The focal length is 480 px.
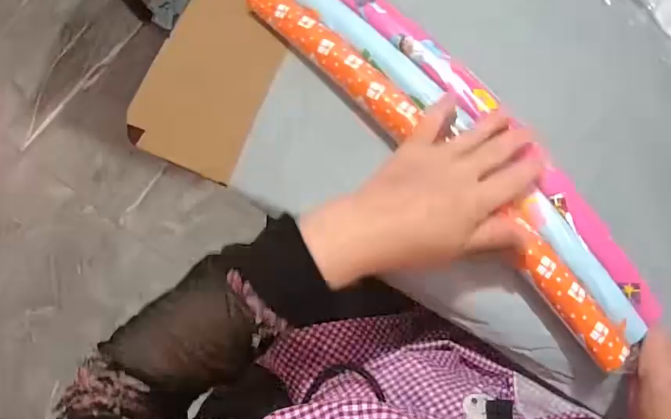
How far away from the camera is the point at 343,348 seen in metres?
0.436

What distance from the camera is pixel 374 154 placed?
1.318 feet

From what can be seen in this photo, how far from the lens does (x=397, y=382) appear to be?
0.379 meters

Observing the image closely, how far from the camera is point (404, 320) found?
477 millimetres

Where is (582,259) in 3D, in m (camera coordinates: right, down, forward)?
(0.188, 0.032, 0.334)

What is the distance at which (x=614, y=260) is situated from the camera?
0.339 meters

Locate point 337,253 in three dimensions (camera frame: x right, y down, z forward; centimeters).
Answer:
(0.1, 2.8, 30.4)

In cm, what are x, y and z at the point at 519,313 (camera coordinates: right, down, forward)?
(15.3, 8.3, 37.3)

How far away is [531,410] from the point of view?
0.398 meters

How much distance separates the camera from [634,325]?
317 mm

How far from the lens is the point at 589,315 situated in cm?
31.7

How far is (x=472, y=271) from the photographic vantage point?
0.381 meters
